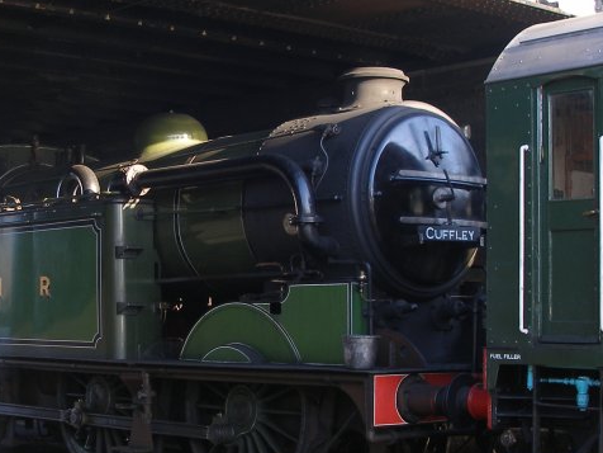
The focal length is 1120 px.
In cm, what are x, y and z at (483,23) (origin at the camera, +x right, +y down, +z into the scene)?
(211, -236, 1300)

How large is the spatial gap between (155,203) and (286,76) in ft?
18.9

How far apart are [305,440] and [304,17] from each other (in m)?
5.60

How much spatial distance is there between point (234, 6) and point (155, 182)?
287 centimetres

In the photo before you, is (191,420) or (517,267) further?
(191,420)

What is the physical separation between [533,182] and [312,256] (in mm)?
2168

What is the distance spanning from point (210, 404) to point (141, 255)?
5.09 feet

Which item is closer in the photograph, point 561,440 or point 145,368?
point 561,440

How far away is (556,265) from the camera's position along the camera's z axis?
6923mm

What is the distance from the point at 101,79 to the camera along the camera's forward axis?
15763mm

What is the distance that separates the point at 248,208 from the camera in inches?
365

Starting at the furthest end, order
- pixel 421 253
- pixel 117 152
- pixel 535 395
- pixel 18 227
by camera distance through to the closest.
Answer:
pixel 117 152 > pixel 18 227 > pixel 421 253 > pixel 535 395

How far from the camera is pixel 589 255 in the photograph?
22.2 ft

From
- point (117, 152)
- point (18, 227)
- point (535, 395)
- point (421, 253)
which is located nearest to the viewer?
point (535, 395)

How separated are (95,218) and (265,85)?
6174 mm

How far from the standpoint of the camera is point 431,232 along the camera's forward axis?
866 cm

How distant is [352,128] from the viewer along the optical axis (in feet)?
28.8

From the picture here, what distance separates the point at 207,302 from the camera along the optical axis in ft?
34.1

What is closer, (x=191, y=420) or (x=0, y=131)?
(x=191, y=420)

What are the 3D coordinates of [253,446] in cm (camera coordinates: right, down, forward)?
(-38, 175, 895)

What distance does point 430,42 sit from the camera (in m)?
13.6

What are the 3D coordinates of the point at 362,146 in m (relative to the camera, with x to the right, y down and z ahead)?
(0.47, -0.61, 8.59)

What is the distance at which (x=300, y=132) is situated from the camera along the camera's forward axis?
9.26 metres
